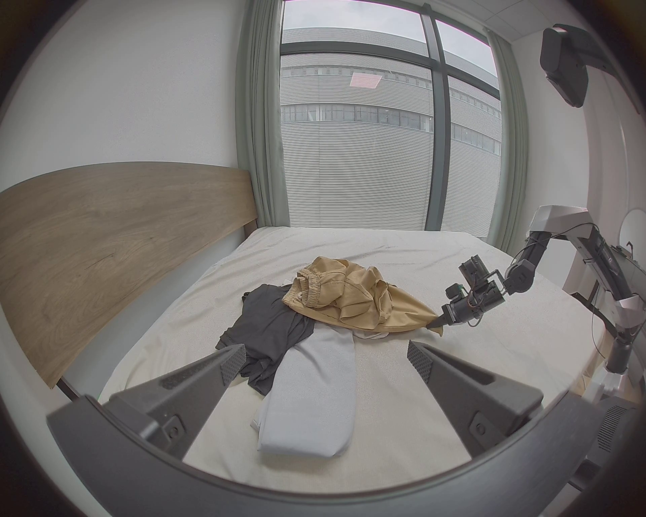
Prompt: Would the surface at <241, 373> be more than 0.1 m from the camera in this shot? Return a boolean.
Response: true

Prompt: Work out how far the surface at <290, 342> is from the surface at <296, 401>.
Response: 0.128 m

Prompt: Which is at a greater distance from the camera, the surface at <427, 294> or the surface at <290, 342>?
Response: the surface at <427, 294>

Prompt: Determine the distance from the surface at <427, 294> to the surface at <371, 371>.
Response: 0.383 m

Prompt: Is it the case that the surface at <296, 401> is closer to the camera than the surface at <200, 153>? Return a boolean.
Response: true

Prompt: Say the depth of the surface at <371, 371>.
Response: 0.325 m

Prompt: what is distance between the surface at <200, 153> and the surface at <255, 388>
Response: 1.065 m

Prompt: Give me the depth of the surface at <255, 388>.
Response: 0.272 m

